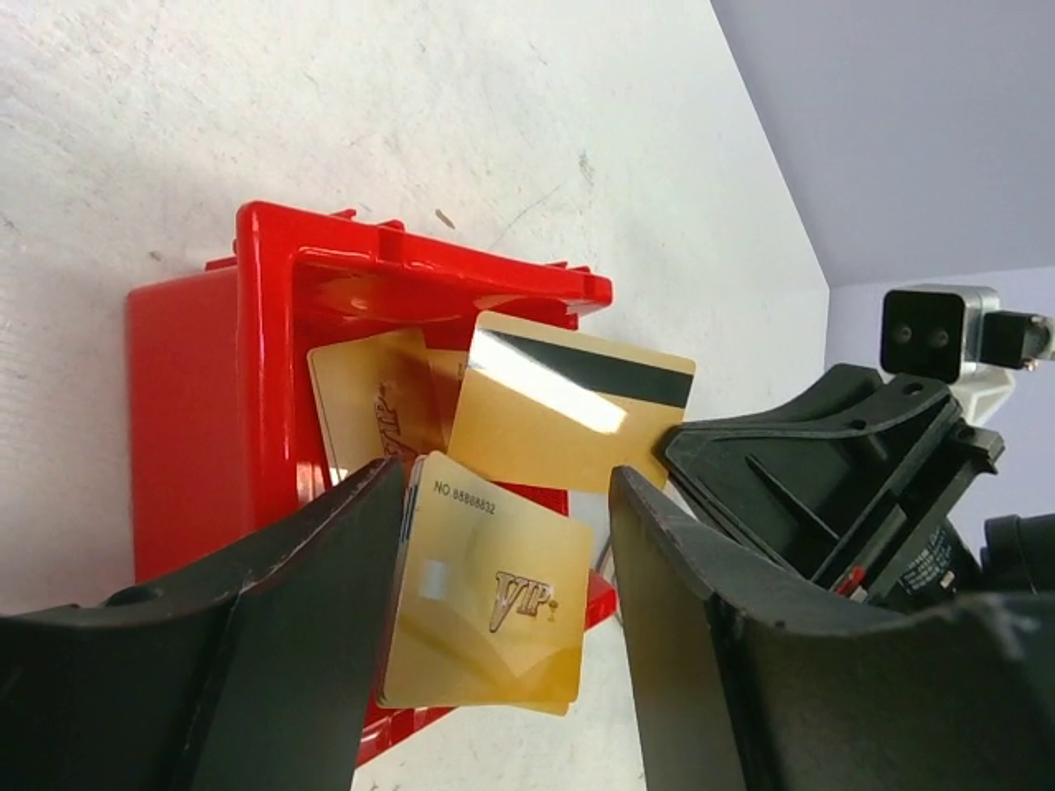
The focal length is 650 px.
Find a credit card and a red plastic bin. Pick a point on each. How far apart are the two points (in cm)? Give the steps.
Credit card: at (557, 404), depth: about 20.8 cm
Red plastic bin: at (206, 341), depth: about 14.5 cm
Difference in the image plane: about 8.3 cm
Depth difference = 20.8 - 14.5 = 6.3 cm
Distance = sqrt(difference in the image plane^2 + depth difference^2) = sqrt(8.3^2 + 6.3^2) = 10.4 cm
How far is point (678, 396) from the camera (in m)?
0.228
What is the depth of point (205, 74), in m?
0.191
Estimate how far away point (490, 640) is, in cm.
16.0
